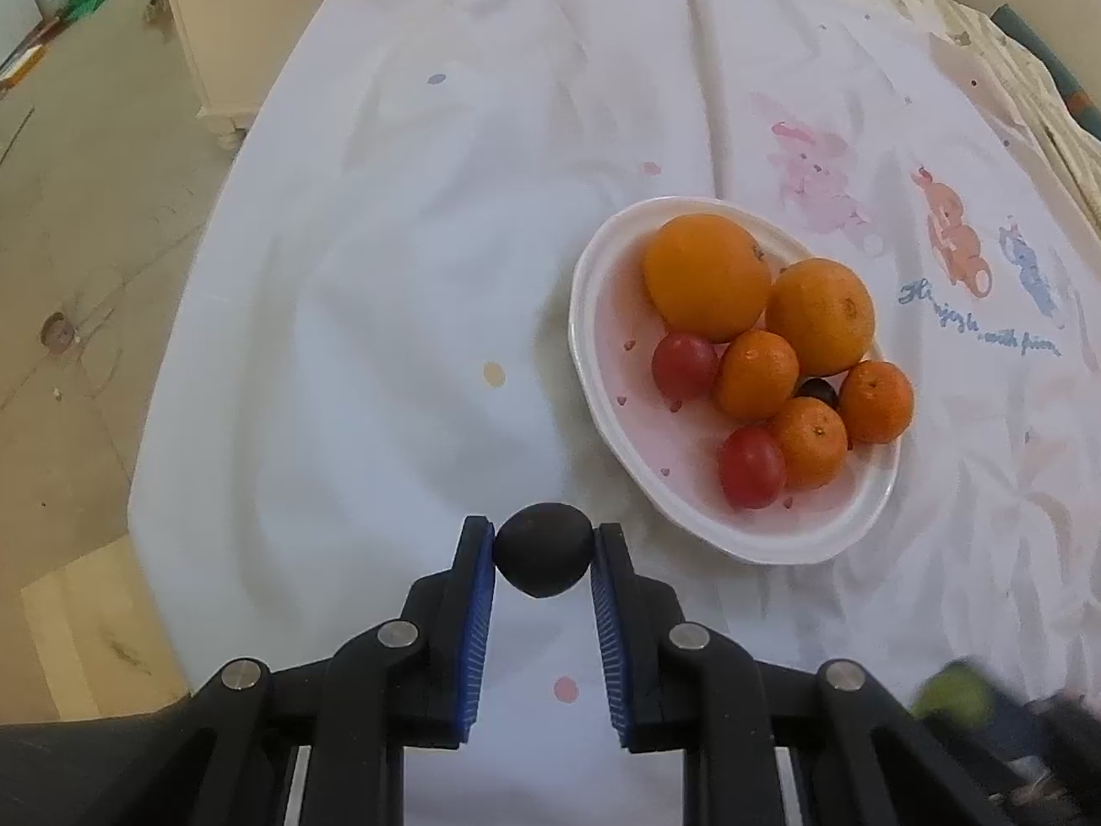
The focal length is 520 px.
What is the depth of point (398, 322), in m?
0.197
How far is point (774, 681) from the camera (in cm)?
7.0
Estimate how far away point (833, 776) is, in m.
0.049
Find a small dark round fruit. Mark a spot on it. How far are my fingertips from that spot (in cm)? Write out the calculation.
Where the fingertips would meet: pixel (539, 541), depth ≈ 13.1 cm
Small dark round fruit: pixel (542, 561), depth ≈ 11.0 cm
Forward = object depth − fingertip depth = 11.0 − 13.1 = -2.1 cm
Right of the fingertips ≈ 0.1 cm
Down from the fingertips ≈ -0.1 cm
Straight-line distance = √(forward² + right² + down²) = √((-2.1)² + 0.1² + (-0.1)²) = 2.1 cm
